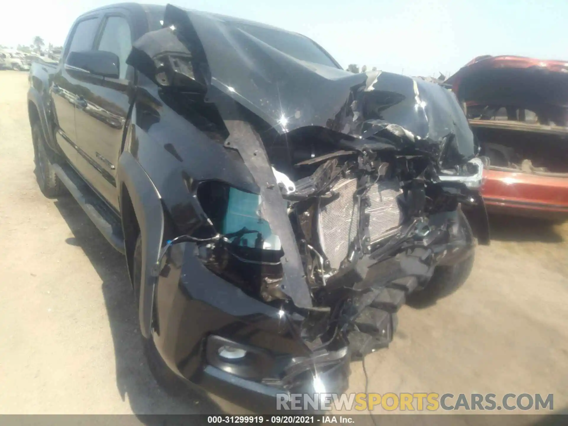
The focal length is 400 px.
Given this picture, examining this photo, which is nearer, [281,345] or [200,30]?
[281,345]

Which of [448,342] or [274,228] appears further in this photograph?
[448,342]

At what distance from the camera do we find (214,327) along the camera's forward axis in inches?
56.4

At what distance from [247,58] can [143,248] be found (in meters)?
1.05

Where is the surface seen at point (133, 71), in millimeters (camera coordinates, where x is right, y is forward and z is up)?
(-864, 2324, 811)

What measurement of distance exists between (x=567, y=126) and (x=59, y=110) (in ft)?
19.2

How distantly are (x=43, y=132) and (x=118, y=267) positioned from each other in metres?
2.00

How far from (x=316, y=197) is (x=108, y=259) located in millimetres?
2126

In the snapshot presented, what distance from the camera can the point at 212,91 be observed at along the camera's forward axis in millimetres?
1822

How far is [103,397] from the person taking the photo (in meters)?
2.01

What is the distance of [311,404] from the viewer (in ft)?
5.08

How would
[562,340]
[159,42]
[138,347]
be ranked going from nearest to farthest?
[159,42] < [138,347] < [562,340]

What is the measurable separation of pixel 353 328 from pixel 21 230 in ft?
10.6

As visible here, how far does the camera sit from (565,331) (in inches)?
113

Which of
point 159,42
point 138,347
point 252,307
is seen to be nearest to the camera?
point 252,307

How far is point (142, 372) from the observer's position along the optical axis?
219 centimetres

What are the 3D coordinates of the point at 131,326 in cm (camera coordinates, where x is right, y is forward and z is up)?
(-95, 251, -70)

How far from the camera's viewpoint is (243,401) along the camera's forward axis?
59.4 inches

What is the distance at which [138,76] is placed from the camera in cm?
226

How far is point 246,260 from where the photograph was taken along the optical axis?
1.46 metres

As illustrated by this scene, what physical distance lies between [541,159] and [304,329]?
5.22 metres

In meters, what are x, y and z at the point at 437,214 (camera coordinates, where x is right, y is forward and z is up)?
(1.05, 2.75, -0.01)

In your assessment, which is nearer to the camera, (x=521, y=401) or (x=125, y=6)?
(x=521, y=401)
